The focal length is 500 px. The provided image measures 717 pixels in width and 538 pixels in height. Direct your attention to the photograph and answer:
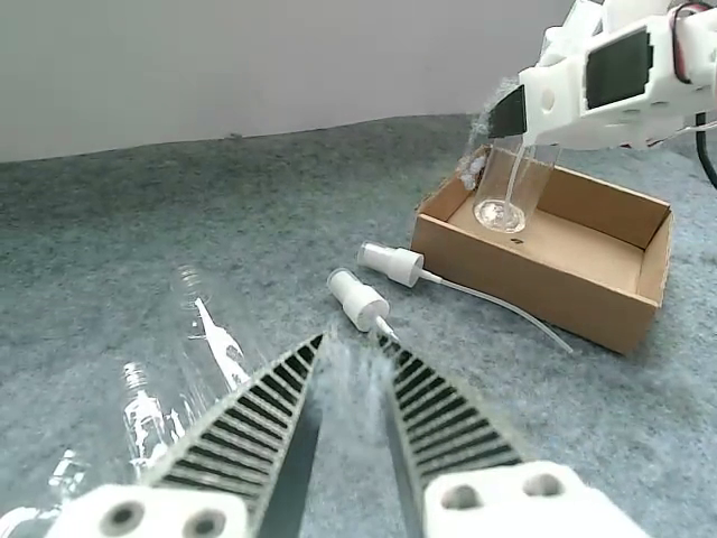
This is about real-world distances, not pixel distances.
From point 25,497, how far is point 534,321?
0.911 ft

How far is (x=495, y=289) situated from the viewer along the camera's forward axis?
1.083 feet

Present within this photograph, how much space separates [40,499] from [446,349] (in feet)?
0.68

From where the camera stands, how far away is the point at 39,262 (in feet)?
1.01

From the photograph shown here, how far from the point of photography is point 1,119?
1.245ft

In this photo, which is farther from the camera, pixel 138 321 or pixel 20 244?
pixel 20 244

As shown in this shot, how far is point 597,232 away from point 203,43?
365mm

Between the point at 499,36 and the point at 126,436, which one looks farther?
the point at 499,36

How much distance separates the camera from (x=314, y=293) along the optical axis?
1.052 feet

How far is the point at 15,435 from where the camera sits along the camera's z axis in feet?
0.72

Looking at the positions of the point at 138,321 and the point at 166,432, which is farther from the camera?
the point at 138,321

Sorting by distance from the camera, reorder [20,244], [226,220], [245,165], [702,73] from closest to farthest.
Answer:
[702,73] → [20,244] → [226,220] → [245,165]

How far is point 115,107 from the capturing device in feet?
1.36

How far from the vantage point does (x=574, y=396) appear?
0.28 meters

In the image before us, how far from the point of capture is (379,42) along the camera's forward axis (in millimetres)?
499

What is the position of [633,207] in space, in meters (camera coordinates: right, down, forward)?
(0.218, -0.047, 0.402)

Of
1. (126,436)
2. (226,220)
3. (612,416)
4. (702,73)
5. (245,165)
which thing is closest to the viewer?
(702,73)

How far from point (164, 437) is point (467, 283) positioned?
206 mm

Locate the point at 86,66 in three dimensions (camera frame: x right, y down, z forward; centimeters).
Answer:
(-20.8, -15.4, 38.8)

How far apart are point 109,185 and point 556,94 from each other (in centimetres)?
32.1

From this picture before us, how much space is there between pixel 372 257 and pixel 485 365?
102mm

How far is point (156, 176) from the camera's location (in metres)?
0.41

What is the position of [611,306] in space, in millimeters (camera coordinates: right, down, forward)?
(147, 23, 296)
